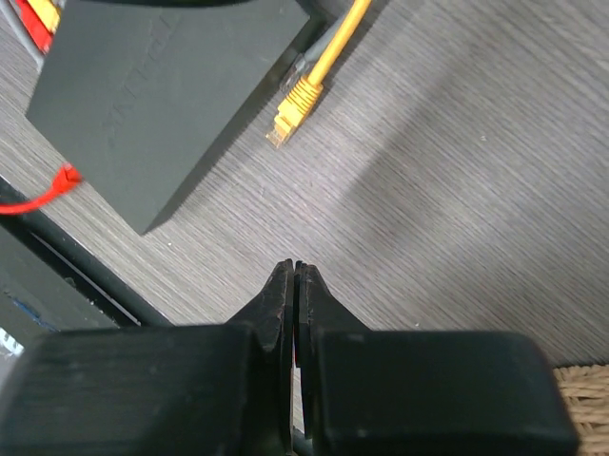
The camera sees pixel (218, 182) at a depth of 23 cm.
In camera coordinates, pixel (324, 96) has a depth of 19 cm.
Taking depth into account, pixel (324, 96) and pixel (455, 147) are 7 cm apart.
In the comparison between pixel (122, 21) and pixel (524, 386), the closer to the camera is pixel (524, 386).
Between pixel (435, 191) and pixel (524, 386), the distance is 17 cm.
